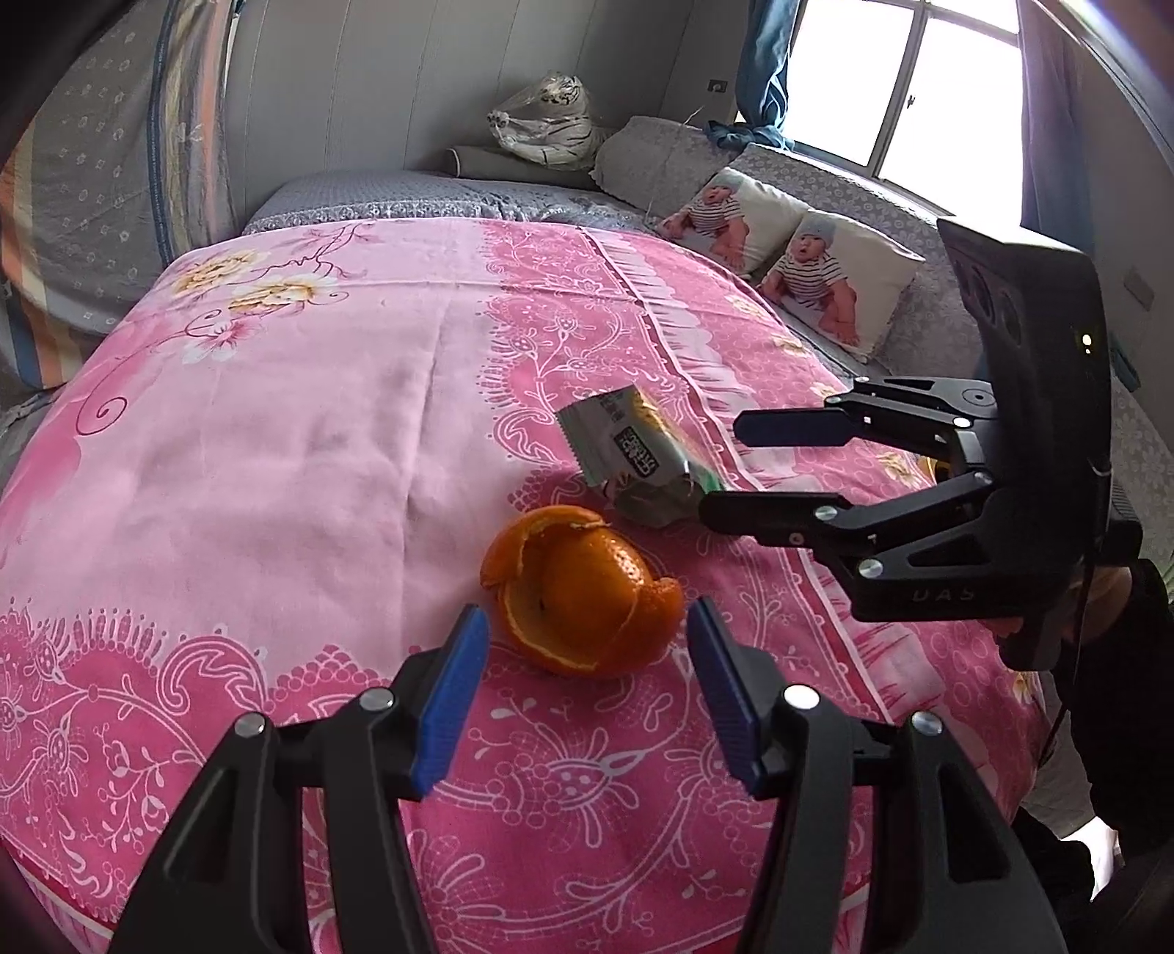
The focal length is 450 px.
- the green snack packet seen at column 629, row 452 real width (centimetres): 3.8
- the orange peel seen at column 580, row 601 measured width (centimetres): 6.3
- the green snack packet seen at column 629, row 452 max extent (centimetres): 6.9
- the orange peel seen at column 580, row 601-the green snack packet seen at column 629, row 452 closer to camera: orange peel
